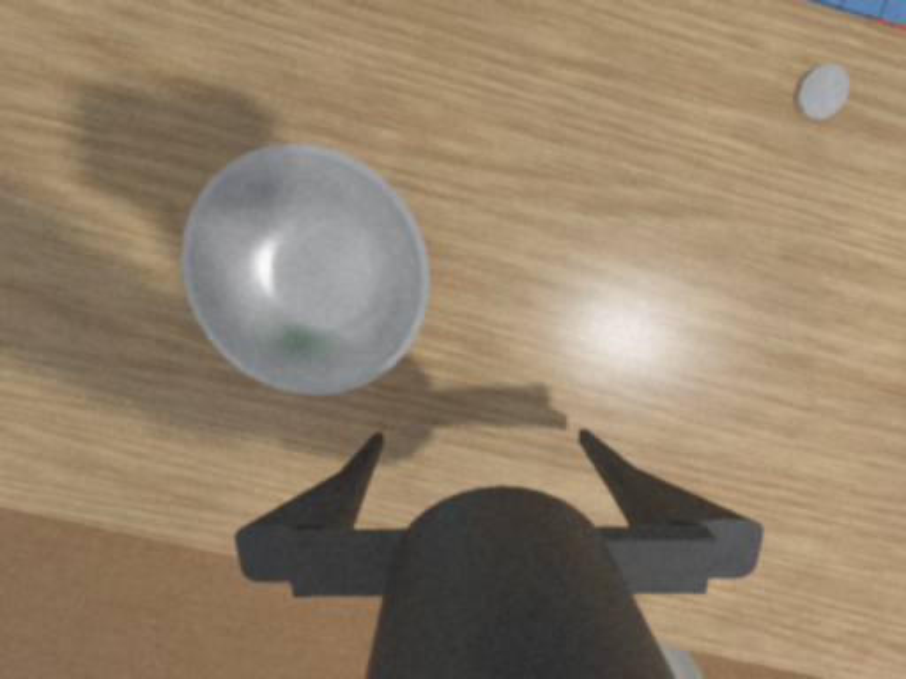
Input: How far should the fingers shift up or down, in the wrist frame, to be in line with the spot at pixel x=813, y=379 (centimeters)? Reply in plain English.
Output: Looking through the wrist camera, the vertical separation between the gripper's forward line and the spot at pixel x=813, y=379 is 2.6 centimeters up.
Input: how much the gripper must go left-right, up-down and front-back for touching the coin (centimeters)? Reply in plain English.
Output: The arm brings its fingertips to the coin by translating the gripper 14.2 centimeters to the right, 15.4 centimeters up and 1.4 centimeters forward.
Input: Which of the bowl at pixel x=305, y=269 or the spot at pixel x=9, y=41 is nearest the gripper's fingertips? Reply in plain English.
Output: Between the spot at pixel x=9, y=41 and the bowl, the end-of-arm tool is nearest to the bowl.
Input: Gripper needs to face the spot at pixel x=101, y=48. What's the shift across and up/down (centimeters)? Reply in plain English.
Output: Relative to where the gripper currently aims, the spot at pixel x=101, y=48 lies 15.9 centimeters to the left and 17.0 centimeters up.
Input: Do we move right or left to line up with the spot at pixel x=813, y=379? Reply in plain English.
Output: The spot at pixel x=813, y=379 lies to the gripper's right.
Input: Along the approach axis only, how far from the fingertips to the spot at pixel x=101, y=48 (centimeters)? Reply in plain English.
Output: The along-axis distance from the fingertips to the spot at pixel x=101, y=48 works out to 1.3 centimeters.
